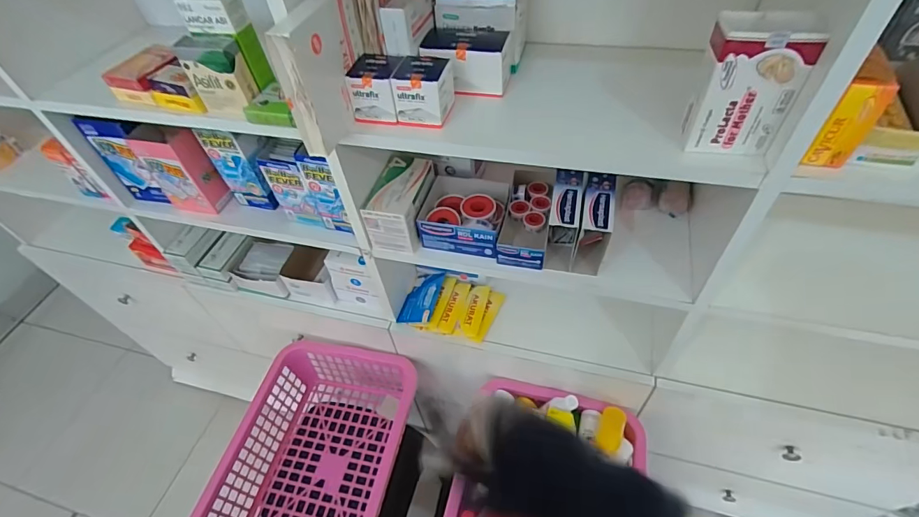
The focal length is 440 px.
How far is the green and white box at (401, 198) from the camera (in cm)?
69.5
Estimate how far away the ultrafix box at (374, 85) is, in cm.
52.8
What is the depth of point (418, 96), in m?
0.48
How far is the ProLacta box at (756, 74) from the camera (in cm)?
41.4
